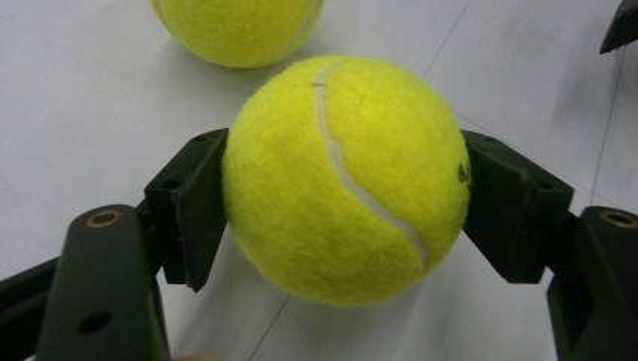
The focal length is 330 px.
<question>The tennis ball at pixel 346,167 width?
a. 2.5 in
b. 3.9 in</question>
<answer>a</answer>
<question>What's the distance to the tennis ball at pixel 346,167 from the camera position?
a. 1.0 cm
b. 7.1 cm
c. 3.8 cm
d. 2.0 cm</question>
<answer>b</answer>
